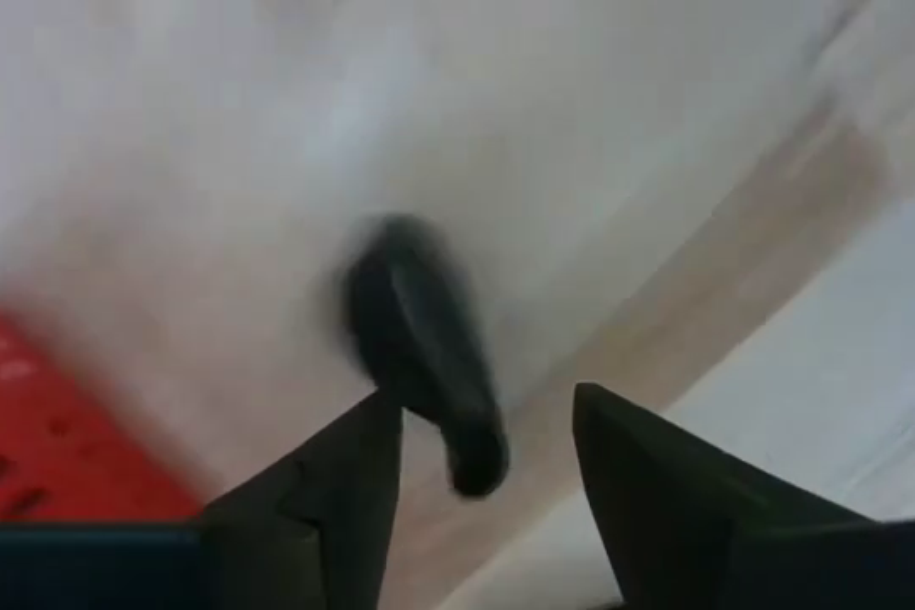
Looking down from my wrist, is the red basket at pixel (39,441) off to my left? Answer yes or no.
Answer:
yes
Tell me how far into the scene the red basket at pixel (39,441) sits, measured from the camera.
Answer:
10.8 centimeters
